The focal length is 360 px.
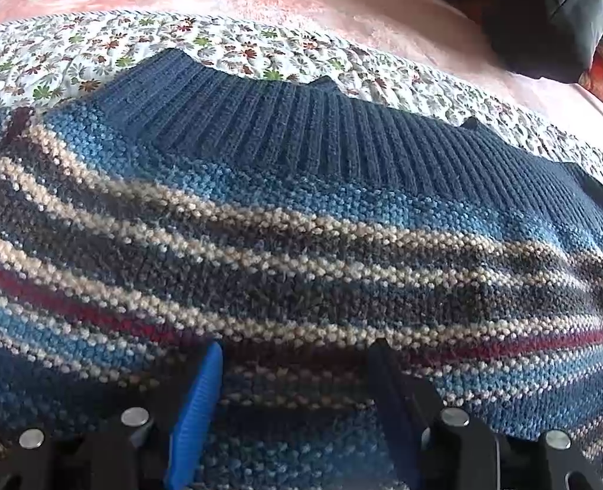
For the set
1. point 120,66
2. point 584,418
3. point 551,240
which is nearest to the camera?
point 584,418

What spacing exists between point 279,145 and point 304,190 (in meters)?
0.03

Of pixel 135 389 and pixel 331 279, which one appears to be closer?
pixel 135 389

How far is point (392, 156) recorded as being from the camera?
16.8 cm

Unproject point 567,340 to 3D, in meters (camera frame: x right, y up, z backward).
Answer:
(0.122, -0.042, -0.129)

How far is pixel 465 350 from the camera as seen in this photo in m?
0.12

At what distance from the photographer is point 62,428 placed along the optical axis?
0.08m

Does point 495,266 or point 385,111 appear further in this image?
point 385,111

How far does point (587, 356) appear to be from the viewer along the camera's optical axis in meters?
0.13

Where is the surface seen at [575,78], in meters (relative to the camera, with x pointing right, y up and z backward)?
(0.335, 0.208, -0.314)

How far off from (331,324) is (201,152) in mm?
87

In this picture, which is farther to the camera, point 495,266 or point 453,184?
point 453,184

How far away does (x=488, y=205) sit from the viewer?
6.44 inches

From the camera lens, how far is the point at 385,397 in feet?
0.30

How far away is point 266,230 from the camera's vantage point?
0.433 ft

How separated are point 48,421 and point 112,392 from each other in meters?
0.03

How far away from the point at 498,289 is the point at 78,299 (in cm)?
16.0

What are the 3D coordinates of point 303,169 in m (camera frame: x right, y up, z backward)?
(0.001, 0.032, -0.150)

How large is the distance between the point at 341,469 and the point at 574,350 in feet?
0.40

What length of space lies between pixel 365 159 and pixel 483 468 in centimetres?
13.5

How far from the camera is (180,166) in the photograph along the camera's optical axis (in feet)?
0.45

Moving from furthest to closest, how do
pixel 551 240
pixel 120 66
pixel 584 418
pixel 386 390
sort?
pixel 120 66 > pixel 551 240 > pixel 584 418 > pixel 386 390

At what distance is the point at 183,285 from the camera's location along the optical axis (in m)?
0.12
